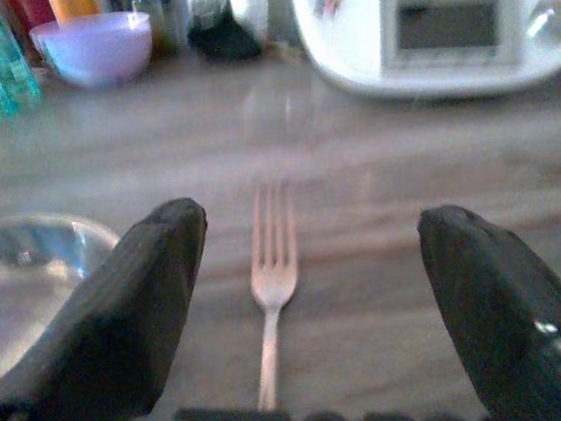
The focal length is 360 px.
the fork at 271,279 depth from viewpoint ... 7 inches
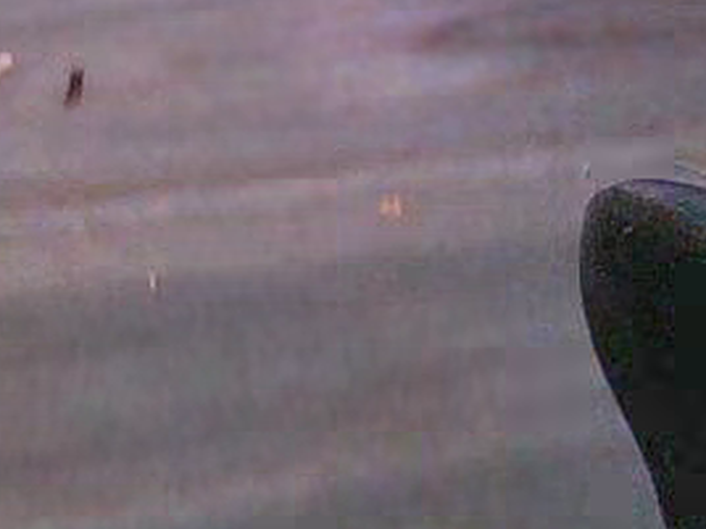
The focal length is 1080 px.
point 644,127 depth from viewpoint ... 8 inches
